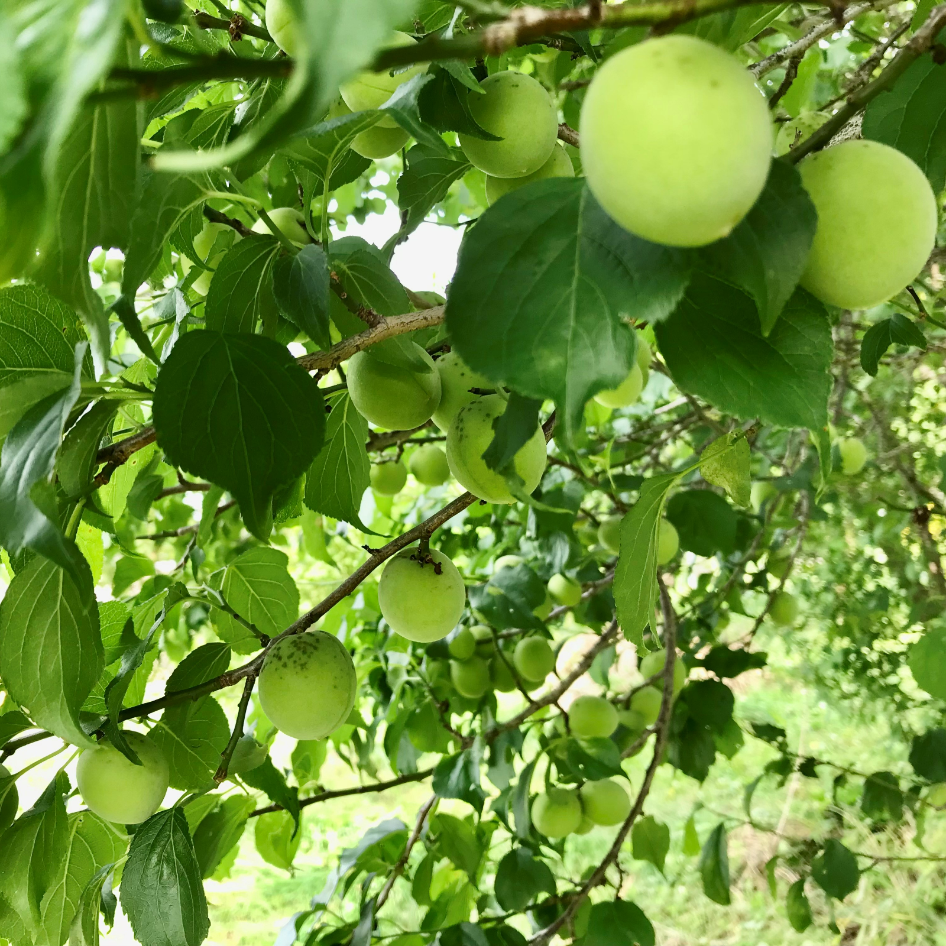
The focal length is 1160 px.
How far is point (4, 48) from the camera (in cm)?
17.9
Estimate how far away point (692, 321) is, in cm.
25.4
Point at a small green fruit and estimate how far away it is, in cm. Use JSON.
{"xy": [307, 685], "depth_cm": 39.5}
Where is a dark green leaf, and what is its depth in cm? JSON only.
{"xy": [556, 295], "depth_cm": 23.0}
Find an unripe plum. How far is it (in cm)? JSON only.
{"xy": [674, 140], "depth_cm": 20.2}
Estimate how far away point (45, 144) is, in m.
0.177
